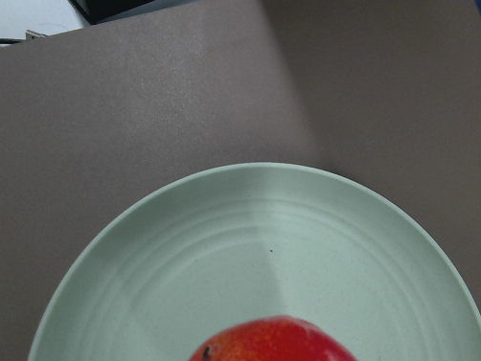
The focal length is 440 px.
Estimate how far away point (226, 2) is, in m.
0.29
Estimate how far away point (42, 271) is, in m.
0.24
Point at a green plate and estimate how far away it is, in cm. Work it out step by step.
Pixel: (177, 260)
Opposite edges: (60, 283), (464, 283)
Apparent size = 464 − 60 = 404 px
Real size ≈ 20.7 cm
Distance = focal length × real size / apparent size = 440 × 20.7 / 404 = 22.5 cm
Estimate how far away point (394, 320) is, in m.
0.25
